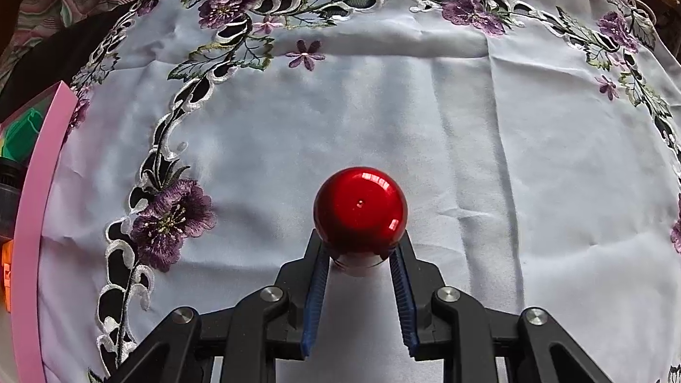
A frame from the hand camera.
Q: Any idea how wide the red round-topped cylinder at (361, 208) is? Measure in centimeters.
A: 3.0
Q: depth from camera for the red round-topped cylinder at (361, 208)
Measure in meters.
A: 0.092
